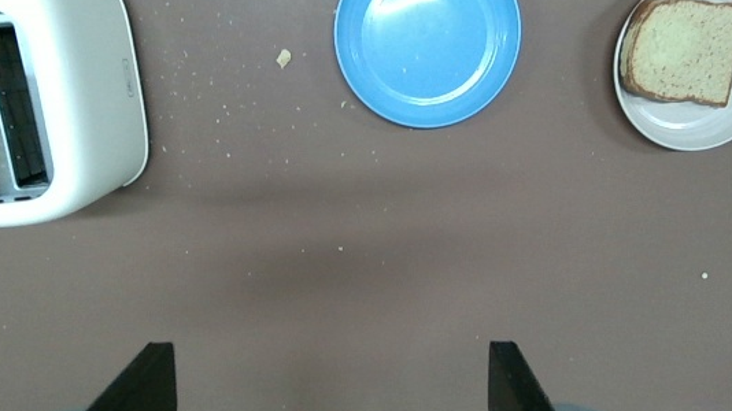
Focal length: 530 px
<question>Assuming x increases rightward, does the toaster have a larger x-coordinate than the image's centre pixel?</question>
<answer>No</answer>
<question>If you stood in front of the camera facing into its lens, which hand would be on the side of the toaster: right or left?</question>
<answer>Right</answer>
